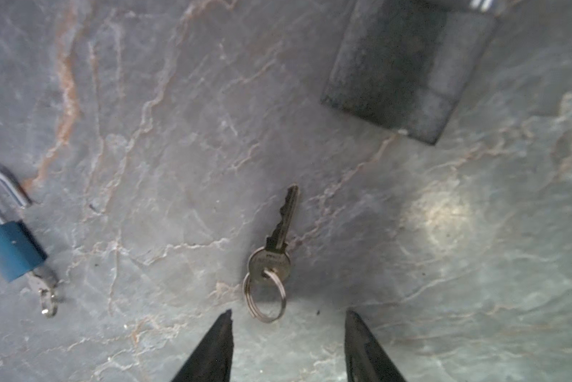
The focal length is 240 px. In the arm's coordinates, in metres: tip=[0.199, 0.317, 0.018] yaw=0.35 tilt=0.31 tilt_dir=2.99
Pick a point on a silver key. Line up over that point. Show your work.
Silver key: at (278, 236)
Spot straight below the gripper: (291, 309)
Error right in the picture ≈ -0.004 m
Error up in the picture ≈ 0.032 m
Picture right, in the arm's axes = (cos(yaw), sin(yaw)) = (cos(0.35), sin(0.35)) = (0.939, 0.343)
Picture up, in the arm's axes = (-sin(yaw), cos(yaw)) = (-0.343, 0.939)
Move = error right · picture right + error up · picture up = -0.004 · (0.939, 0.343) + 0.032 · (-0.343, 0.939) = (-0.015, 0.029) m
Goal = tip + move = (0.199, 0.317) + (-0.015, 0.029) = (0.184, 0.346) m
Distance to move = √((-0.015)² + 0.029²) = 0.033 m
Lined up to begin with (within 0.02 m)? 0.033 ≥ 0.02, so no
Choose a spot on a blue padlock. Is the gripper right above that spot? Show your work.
Blue padlock: at (11, 247)
Spot straight below the gripper: (291, 309)
Error right in the picture ≈ -0.138 m
Error up in the picture ≈ 0.013 m
Picture right, in the arm's axes = (cos(yaw), sin(yaw)) = (cos(0.35), sin(0.35)) = (0.939, 0.343)
Picture up, in the arm's axes = (-sin(yaw), cos(yaw)) = (-0.343, 0.939)
Move = error right · picture right + error up · picture up = -0.138 · (0.939, 0.343) + 0.013 · (-0.343, 0.939) = (-0.134, -0.035) m
Goal = tip + move = (0.199, 0.317) + (-0.134, -0.035) = (0.065, 0.282) m
Distance to move = √((-0.134)² + (-0.035)²) = 0.138 m
Lined up (within 0.02 m)? 0.138 ≥ 0.02, so no
